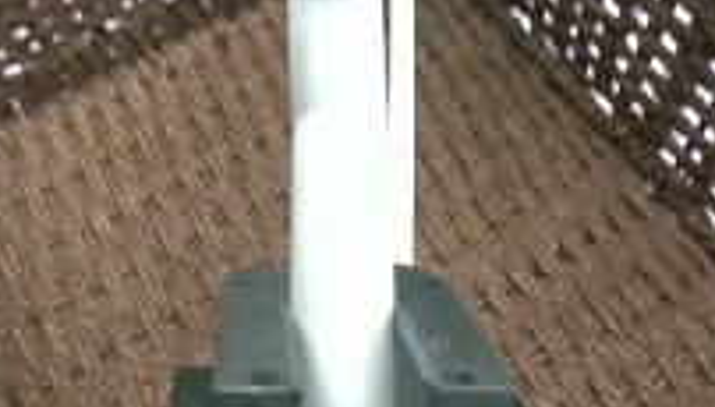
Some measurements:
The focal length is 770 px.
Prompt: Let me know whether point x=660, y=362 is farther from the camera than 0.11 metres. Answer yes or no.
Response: Yes

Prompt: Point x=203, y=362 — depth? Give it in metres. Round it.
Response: ~0.25 metres

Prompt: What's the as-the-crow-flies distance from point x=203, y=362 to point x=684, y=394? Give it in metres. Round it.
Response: ~0.15 metres

